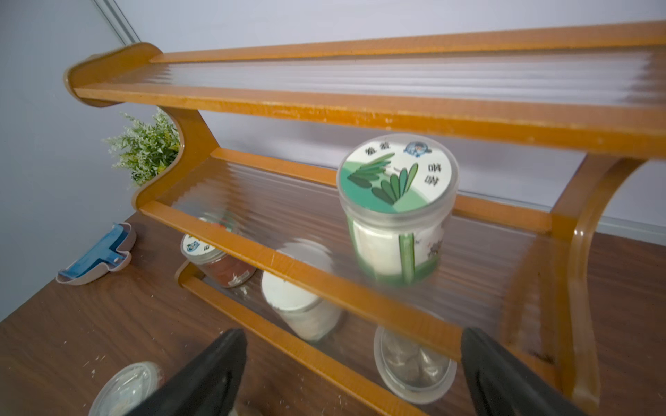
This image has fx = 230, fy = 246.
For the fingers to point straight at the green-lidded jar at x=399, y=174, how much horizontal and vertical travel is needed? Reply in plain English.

About 36 millimeters to the right and 38 millimeters up.

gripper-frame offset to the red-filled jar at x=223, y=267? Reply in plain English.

In the end effector's own frame, reaching the red-filled jar at x=223, y=267 takes a move of 185 millimeters to the left, 144 millimeters down and 215 millimeters forward.

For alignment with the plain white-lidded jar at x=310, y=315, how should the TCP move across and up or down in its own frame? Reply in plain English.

To center the plain white-lidded jar at x=310, y=315 on the tool axis, the gripper moves 38 millimeters to the left and 130 millimeters down.

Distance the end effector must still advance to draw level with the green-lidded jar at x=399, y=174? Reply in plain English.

Roughly 88 millimeters ahead of the tips.

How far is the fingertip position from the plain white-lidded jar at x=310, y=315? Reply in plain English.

About 182 millimeters.

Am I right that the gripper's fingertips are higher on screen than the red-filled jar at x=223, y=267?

No.

